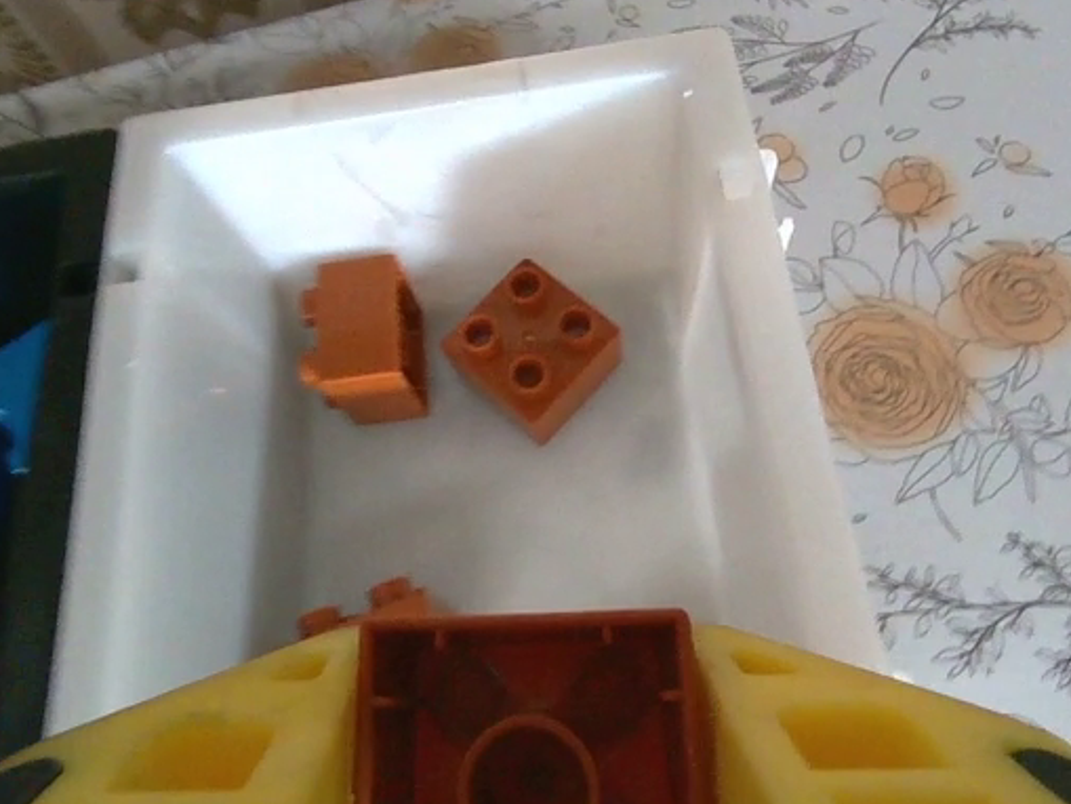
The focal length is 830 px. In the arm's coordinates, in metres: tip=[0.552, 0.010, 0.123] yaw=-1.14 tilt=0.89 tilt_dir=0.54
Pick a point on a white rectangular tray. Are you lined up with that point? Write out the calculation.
White rectangular tray: at (236, 508)
Going straight down, the gripper lands at: (532, 668)
Error right in the image: about -0.067 m
Error up in the image: about 0.038 m
Image right, in the arm's axes = (cos(yaw), sin(yaw)) = (cos(-1.14), sin(-1.14)) = (0.418, -0.909)
Image up, in the arm's axes = (-sin(yaw), cos(yaw)) = (0.909, 0.418)
Move = error right * image right + error up * image up = -0.067 * (0.418, -0.909) + 0.038 * (0.909, 0.418) = (0.007, 0.077) m
Target = tip + move = (0.552, 0.010) + (0.007, 0.077) = (0.559, 0.087) m
Length of the move = sqrt(0.007^2 + 0.077^2) = 0.077 m
Lined up (within 0.02 m)? 0.077 >= 0.02, so no
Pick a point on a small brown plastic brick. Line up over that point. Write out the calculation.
Small brown plastic brick: at (531, 346)
Going straight down, the gripper lands at: (532, 668)
Error right in the image: about -0.008 m
Error up in the image: about 0.078 m
Image right, in the arm's axes = (cos(yaw), sin(yaw)) = (cos(-1.14), sin(-1.14)) = (0.418, -0.909)
Image up, in the arm's axes = (-sin(yaw), cos(yaw)) = (0.909, 0.418)
Move = error right * image right + error up * image up = -0.008 * (0.418, -0.909) + 0.078 * (0.909, 0.418) = (0.068, 0.040) m
Target = tip + move = (0.552, 0.010) + (0.068, 0.040) = (0.620, 0.050) m
Length of the move = sqrt(0.068^2 + 0.040^2) = 0.079 m
Already lined up (within 0.02 m)? 0.079 >= 0.02, so no
